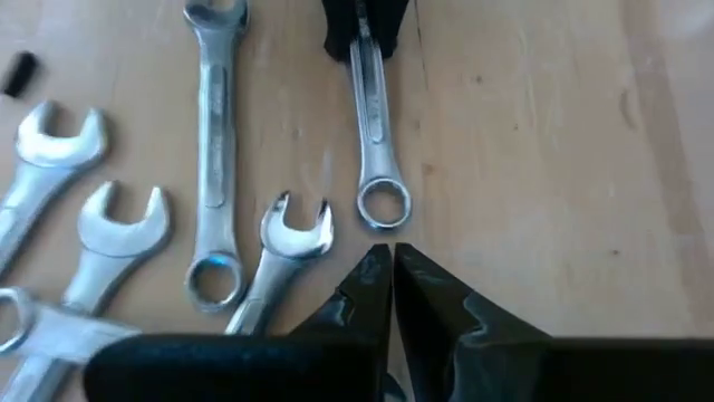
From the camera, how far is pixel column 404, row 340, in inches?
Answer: 4 inches.
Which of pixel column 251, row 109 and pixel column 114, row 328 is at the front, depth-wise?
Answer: Pixel column 114, row 328.
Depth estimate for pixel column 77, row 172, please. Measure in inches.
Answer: 4 inches.
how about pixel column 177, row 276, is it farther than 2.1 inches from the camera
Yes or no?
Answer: Yes.
